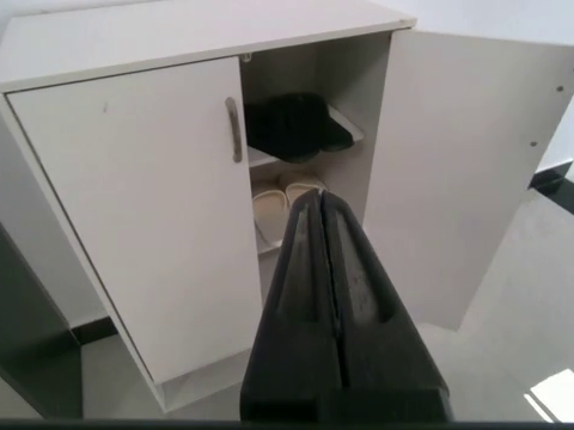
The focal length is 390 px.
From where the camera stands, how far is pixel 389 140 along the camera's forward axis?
0.631 metres

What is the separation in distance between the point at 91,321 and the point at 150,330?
1.338 ft

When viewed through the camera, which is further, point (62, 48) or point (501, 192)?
point (501, 192)

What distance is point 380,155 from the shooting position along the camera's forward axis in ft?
2.141

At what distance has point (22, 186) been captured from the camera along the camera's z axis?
28.19 inches

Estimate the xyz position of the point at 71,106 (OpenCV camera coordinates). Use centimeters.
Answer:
(-22.3, -11.1, 40.7)

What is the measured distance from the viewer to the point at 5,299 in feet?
2.193

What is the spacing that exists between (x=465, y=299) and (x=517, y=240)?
66.9 cm

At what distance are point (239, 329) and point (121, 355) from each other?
0.394m

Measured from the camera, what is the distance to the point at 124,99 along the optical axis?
16.72 inches

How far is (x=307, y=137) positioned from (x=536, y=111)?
328 millimetres

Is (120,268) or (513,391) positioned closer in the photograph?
(120,268)

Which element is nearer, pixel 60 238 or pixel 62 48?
pixel 62 48

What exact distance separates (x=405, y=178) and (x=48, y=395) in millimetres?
760

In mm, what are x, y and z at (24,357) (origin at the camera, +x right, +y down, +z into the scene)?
(-452, 246, 672)

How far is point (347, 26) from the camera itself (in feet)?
1.596

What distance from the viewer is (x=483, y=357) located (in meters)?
1.022

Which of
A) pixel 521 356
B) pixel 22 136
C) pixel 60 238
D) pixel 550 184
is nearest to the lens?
pixel 22 136

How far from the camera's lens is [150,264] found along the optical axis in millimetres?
580

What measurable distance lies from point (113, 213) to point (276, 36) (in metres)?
0.296

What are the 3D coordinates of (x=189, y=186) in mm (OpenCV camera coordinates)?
(-131, -37, 528)

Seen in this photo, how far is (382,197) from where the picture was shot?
70.5 cm

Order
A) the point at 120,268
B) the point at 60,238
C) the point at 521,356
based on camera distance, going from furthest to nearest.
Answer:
the point at 521,356 > the point at 60,238 > the point at 120,268
